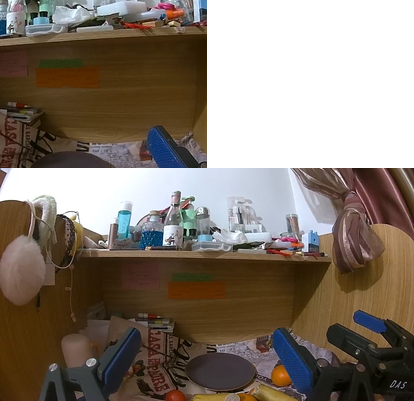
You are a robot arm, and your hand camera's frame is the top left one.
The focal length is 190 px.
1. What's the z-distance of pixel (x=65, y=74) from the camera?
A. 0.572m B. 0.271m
A
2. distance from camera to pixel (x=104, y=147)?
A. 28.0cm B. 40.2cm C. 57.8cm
C
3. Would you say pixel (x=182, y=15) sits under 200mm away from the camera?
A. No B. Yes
A
